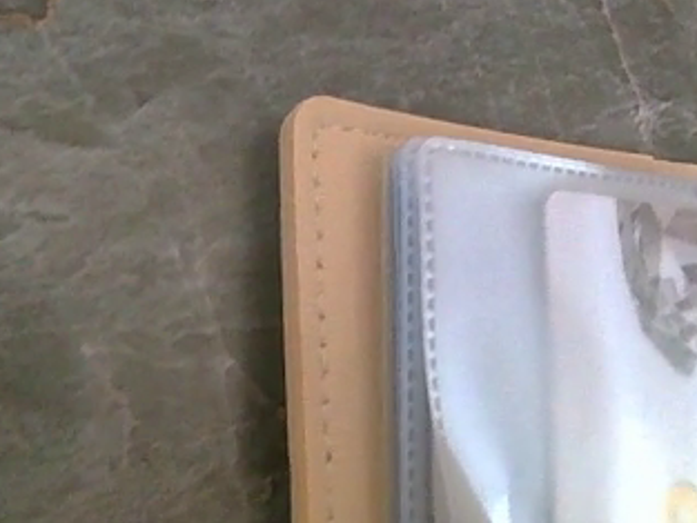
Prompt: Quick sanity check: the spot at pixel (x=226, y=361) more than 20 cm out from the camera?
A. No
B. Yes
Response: A

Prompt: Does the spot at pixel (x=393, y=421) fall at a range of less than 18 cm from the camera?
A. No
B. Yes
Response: B

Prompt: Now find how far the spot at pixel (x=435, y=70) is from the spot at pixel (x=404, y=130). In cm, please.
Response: 1.2 cm

